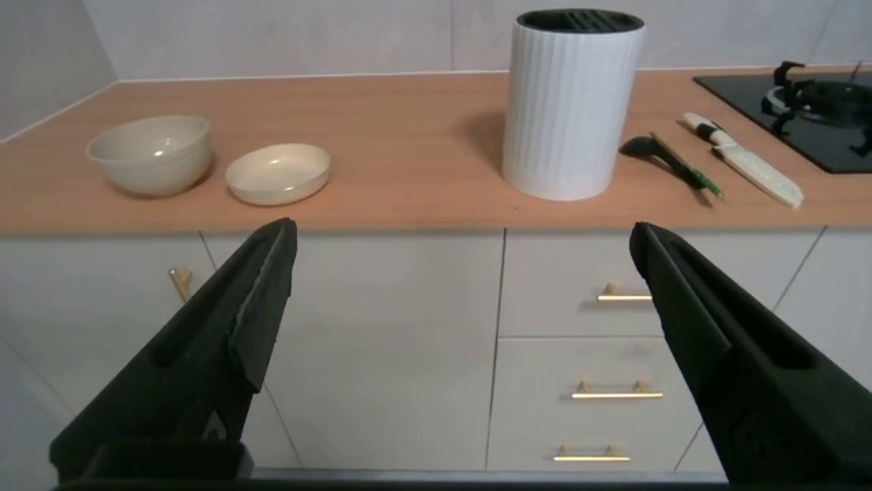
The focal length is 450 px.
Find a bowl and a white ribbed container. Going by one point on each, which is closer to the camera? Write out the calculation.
Bowl: at (168, 168), depth: about 52.1 cm
White ribbed container: at (574, 68), depth: about 44.1 cm
Compare the depths: 44.1 < 52.1
Answer: white ribbed container
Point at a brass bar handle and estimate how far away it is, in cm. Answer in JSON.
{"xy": [641, 393], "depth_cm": 71.5}
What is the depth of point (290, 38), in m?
0.924
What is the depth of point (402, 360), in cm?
69.3
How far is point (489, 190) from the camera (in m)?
0.545
